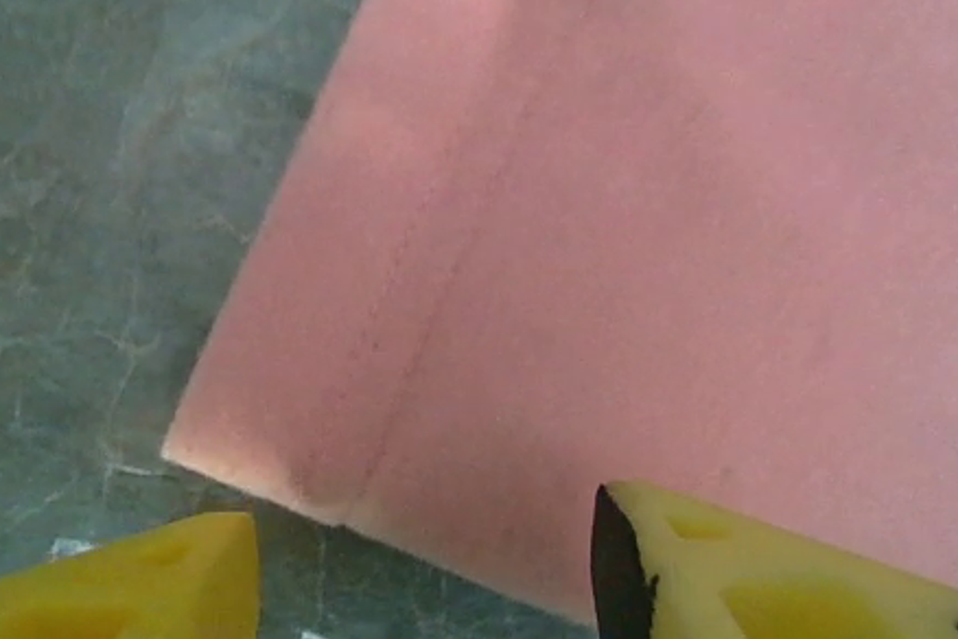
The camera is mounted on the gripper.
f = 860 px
What's the distance between the gripper's fingertips and the pink cloth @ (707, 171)? approx. 55 millimeters
